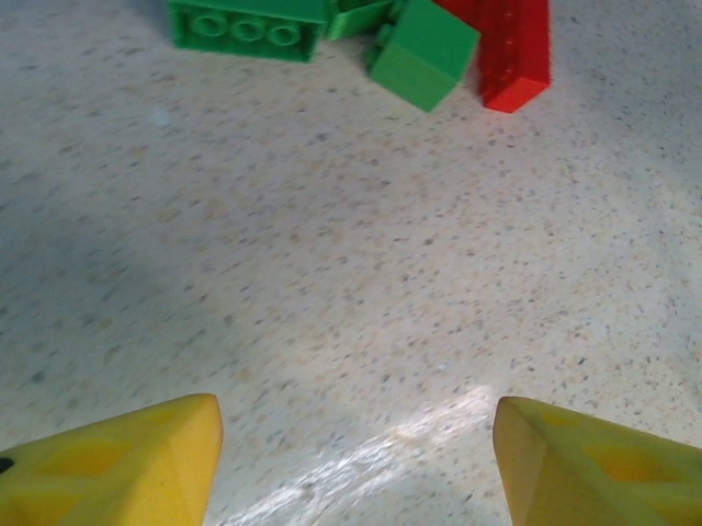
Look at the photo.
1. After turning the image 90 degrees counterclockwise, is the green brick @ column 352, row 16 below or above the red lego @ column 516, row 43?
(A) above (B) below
B
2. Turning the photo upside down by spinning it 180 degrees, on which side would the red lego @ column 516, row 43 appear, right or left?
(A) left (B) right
A
